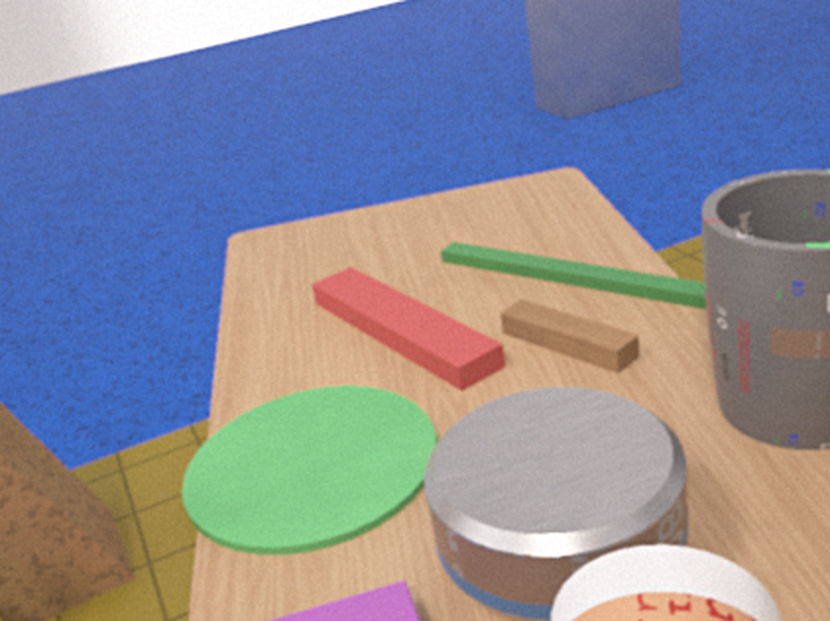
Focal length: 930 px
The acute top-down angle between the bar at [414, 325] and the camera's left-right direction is 54°.
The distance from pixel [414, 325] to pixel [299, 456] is 9 cm.
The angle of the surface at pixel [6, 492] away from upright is 0°.
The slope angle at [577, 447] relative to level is 0°.
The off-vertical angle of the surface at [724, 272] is 1°.
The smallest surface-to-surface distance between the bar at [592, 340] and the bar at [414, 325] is 2 cm.
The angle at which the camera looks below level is 28°.
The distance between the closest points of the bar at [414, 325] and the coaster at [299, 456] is 2 cm.
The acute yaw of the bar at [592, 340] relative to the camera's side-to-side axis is 46°.
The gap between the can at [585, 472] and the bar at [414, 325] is 6 cm.
